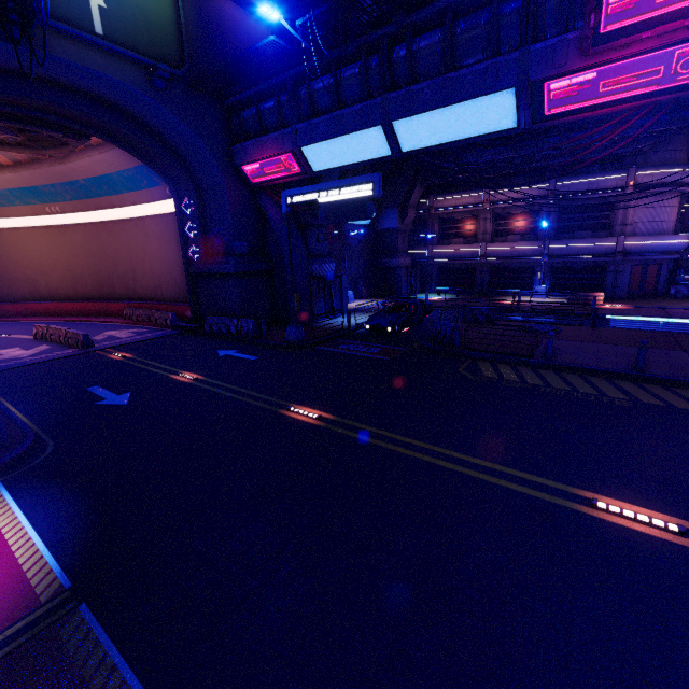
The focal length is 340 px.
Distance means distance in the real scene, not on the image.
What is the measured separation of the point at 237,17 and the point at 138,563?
999 inches

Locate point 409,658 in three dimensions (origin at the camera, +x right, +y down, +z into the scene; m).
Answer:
(0.74, 3.58, 3.93)

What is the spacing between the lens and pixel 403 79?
1352 cm

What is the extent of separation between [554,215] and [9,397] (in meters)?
35.6

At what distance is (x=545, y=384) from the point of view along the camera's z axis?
11.5 meters

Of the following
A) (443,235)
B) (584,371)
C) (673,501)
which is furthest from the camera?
(443,235)

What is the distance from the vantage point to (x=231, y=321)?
20.2 metres

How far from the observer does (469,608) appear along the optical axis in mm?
4445

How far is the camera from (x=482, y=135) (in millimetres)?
12938

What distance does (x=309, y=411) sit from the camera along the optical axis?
33.5ft

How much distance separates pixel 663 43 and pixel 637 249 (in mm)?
20704

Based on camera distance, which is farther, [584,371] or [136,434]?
[584,371]

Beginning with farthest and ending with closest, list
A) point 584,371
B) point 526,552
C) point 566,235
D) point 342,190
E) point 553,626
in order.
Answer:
1. point 566,235
2. point 342,190
3. point 584,371
4. point 526,552
5. point 553,626

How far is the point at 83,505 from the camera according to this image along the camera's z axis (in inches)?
261

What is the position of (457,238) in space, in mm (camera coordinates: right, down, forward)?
(10909, -10283, 33406)

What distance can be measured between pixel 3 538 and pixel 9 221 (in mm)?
35974

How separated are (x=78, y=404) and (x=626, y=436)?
52.2 feet

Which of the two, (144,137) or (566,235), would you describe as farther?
(566,235)

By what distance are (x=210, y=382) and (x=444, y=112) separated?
13357 mm

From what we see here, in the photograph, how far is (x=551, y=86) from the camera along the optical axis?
10945 millimetres

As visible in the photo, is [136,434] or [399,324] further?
[399,324]

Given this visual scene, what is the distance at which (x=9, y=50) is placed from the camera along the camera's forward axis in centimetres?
1240

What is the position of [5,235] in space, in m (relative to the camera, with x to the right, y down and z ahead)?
(-29.24, -9.44, 29.75)
